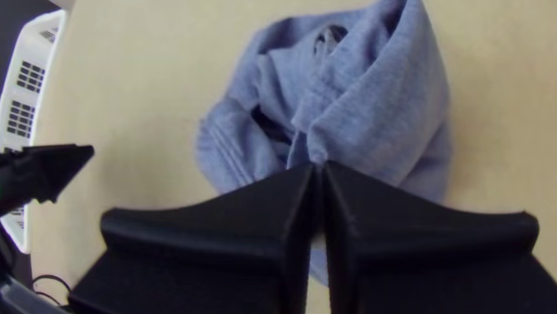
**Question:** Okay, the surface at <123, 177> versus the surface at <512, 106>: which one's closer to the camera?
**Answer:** surface at <512, 106>

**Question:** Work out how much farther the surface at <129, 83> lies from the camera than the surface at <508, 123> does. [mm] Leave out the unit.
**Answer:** 174

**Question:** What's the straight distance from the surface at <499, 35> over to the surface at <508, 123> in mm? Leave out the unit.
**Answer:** 87

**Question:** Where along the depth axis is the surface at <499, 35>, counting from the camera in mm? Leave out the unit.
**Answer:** 219

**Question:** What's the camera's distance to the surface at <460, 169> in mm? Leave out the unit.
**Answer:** 230

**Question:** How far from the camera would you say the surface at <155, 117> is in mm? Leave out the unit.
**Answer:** 361

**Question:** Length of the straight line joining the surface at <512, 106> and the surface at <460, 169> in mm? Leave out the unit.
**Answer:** 76

